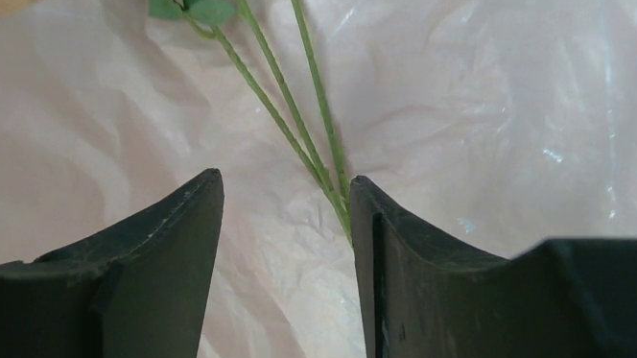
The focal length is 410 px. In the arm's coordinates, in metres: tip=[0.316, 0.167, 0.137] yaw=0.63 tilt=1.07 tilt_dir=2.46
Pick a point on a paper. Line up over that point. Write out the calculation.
Paper: pixel (512, 14)
Where the gripper would land: (372, 181)
Offset right in the picture ≈ 0.083 m
Offset up in the picture ≈ 0.088 m
Picture right, in the arm's axes = (cos(yaw), sin(yaw)) = (cos(0.63), sin(0.63)) = (0.808, 0.589)
Picture up, in the arm's axes = (-sin(yaw), cos(yaw)) = (-0.589, 0.808)
Move = offset right * picture right + offset up * picture up = 0.083 * (0.808, 0.589) + 0.088 * (-0.589, 0.808) = (0.015, 0.120) m
Target = tip + move = (0.316, 0.167) + (0.015, 0.120) = (0.331, 0.287) m
Distance to move = sqrt(0.015^2 + 0.120^2) = 0.121 m
Already lined up (within 0.02 m)? 0.121 >= 0.02, so no
